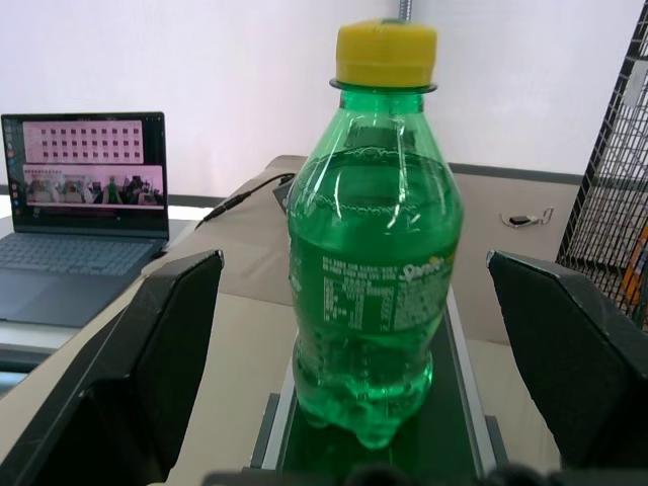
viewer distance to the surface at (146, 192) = 736 mm
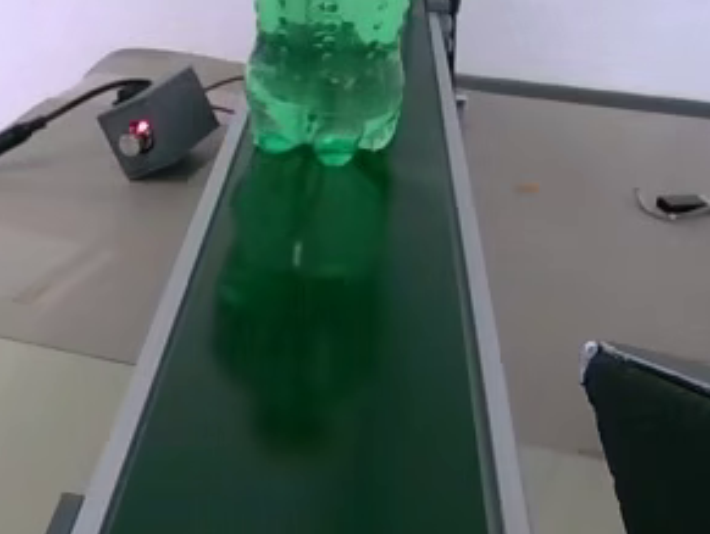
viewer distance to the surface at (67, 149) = 565 mm
